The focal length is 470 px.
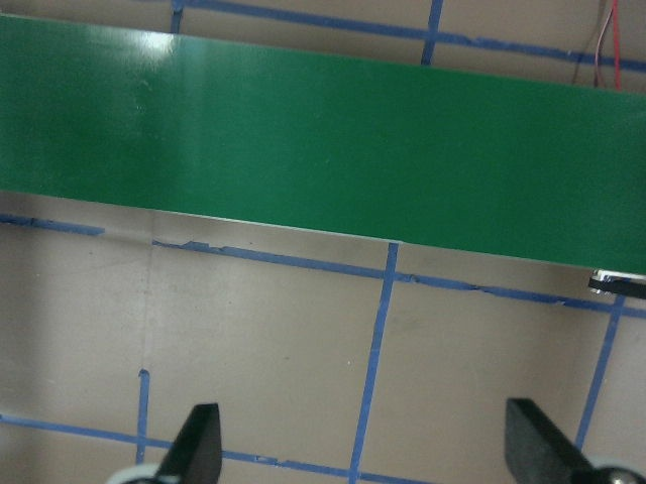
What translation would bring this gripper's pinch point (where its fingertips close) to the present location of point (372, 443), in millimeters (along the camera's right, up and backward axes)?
(41, -166, -362)

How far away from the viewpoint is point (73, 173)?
0.406 metres

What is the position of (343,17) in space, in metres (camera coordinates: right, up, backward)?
(0.017, 0.211, -0.441)

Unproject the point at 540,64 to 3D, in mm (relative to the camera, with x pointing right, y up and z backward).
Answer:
(202, 168, -440)

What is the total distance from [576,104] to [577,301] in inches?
8.18

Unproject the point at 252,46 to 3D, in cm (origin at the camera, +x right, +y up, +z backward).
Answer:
(-5.9, 16.1, -38.6)

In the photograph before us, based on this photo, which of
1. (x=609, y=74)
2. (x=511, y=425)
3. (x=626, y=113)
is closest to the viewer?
(x=511, y=425)

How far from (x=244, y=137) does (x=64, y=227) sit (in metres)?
0.239

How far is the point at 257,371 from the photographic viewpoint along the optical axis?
0.513 metres

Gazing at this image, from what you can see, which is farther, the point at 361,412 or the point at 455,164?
the point at 361,412

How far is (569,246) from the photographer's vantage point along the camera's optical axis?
1.305 ft

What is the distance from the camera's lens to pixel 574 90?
379 millimetres

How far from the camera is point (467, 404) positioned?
0.508 m

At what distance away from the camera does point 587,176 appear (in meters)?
0.391

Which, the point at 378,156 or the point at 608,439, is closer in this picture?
the point at 378,156

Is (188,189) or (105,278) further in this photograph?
(105,278)

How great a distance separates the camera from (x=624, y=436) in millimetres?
506

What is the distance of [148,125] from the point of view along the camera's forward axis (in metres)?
0.400

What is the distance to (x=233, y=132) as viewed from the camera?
0.398m

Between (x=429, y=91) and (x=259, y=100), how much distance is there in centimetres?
14.0

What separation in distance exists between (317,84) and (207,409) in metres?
0.308

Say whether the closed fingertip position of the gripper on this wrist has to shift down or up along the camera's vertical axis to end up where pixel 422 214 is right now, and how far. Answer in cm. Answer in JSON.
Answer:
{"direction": "up", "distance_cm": 8.1}

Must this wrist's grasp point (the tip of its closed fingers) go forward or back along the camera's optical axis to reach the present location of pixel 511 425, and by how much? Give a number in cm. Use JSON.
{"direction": "back", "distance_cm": 1.9}

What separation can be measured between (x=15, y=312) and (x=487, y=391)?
521mm

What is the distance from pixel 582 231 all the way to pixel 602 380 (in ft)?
0.656

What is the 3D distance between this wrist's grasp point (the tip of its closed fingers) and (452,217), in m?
0.269

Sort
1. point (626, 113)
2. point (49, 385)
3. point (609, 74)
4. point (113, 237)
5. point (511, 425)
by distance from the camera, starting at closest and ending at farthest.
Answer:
1. point (511, 425)
2. point (626, 113)
3. point (609, 74)
4. point (113, 237)
5. point (49, 385)
